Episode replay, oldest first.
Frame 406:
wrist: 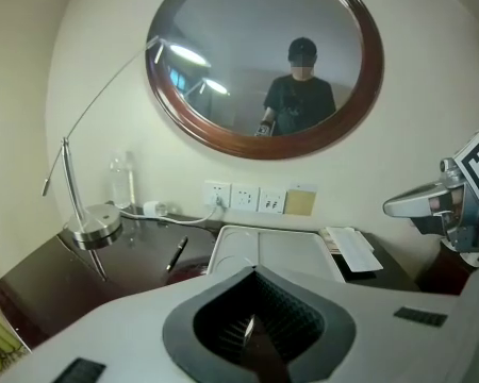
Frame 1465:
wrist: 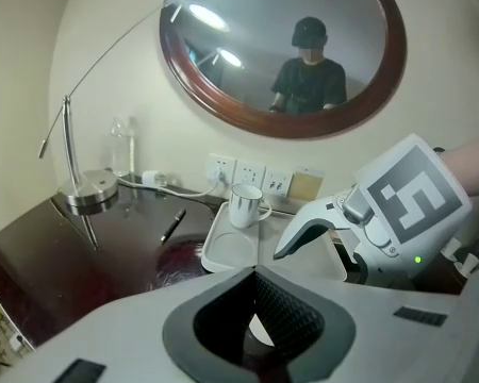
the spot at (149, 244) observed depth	33 cm
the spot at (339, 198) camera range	15 cm
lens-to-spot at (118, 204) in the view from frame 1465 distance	41 cm
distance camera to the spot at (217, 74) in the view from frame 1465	41 cm
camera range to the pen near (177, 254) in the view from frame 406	40 cm
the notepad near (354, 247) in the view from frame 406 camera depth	43 cm
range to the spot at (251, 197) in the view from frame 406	55 cm
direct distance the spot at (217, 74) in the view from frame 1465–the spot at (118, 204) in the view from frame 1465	47 cm
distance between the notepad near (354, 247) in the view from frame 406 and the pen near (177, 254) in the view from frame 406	53 cm
